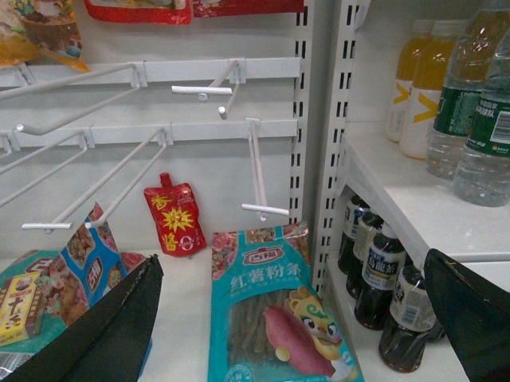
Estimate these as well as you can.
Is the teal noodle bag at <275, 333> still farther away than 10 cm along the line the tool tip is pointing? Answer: Yep.
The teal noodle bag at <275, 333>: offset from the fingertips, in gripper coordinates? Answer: Right by 1.1 cm / down by 31.3 cm / forward by 21.1 cm.
